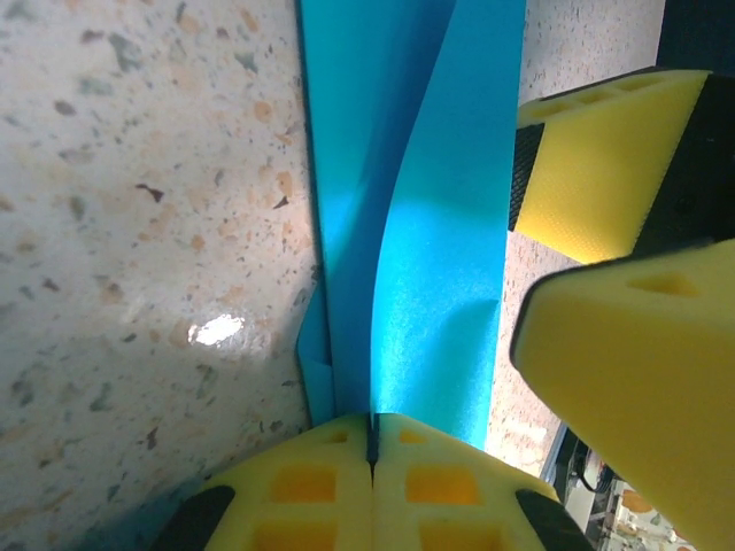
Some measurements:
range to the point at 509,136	10 cm
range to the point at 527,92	16 cm
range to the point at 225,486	6 cm
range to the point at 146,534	6 cm
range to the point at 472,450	7 cm
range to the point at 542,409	28 cm
